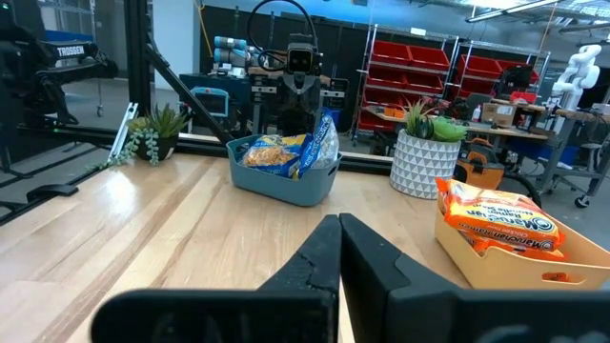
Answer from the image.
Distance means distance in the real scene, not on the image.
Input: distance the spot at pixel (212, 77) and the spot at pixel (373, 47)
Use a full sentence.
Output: The direct distance between the spot at pixel (212, 77) and the spot at pixel (373, 47) works out to 229.1 cm.
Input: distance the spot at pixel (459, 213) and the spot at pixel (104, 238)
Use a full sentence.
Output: The direct distance between the spot at pixel (459, 213) and the spot at pixel (104, 238) works out to 43.9 cm.
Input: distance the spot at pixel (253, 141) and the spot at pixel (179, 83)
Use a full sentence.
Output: The direct distance between the spot at pixel (253, 141) and the spot at pixel (179, 83) works out to 22.4 cm.
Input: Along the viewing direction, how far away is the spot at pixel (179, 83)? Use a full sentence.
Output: Seen from the camera, the spot at pixel (179, 83) lies at a depth of 67.5 cm.
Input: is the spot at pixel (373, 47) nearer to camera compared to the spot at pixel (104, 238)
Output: No
